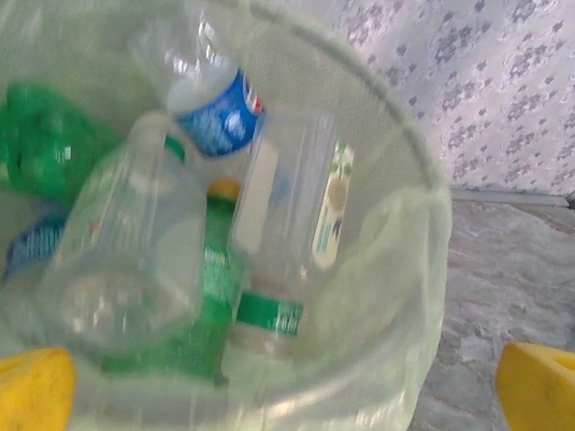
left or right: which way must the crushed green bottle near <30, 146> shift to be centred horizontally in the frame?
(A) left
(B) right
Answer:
B
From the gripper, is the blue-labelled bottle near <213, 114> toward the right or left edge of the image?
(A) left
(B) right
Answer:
A
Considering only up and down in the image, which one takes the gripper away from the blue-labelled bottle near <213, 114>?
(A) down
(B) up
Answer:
A
